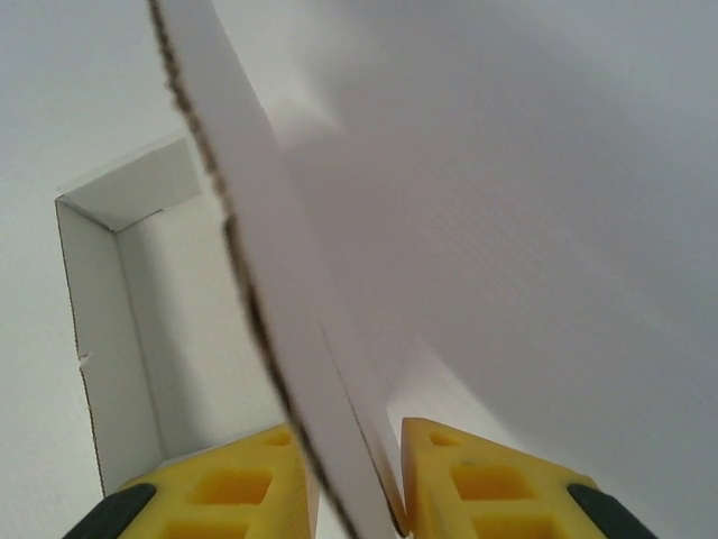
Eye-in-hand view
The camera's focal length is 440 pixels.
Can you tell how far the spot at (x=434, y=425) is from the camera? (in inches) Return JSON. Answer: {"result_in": 3.4}
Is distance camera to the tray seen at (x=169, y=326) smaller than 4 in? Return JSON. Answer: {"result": false}
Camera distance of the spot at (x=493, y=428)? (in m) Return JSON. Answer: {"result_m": 0.181}
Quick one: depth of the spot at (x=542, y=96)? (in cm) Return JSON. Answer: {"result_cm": 22.4}
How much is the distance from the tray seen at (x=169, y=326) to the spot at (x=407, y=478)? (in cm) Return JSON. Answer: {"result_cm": 17.4}
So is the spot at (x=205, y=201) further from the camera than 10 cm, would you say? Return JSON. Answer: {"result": true}
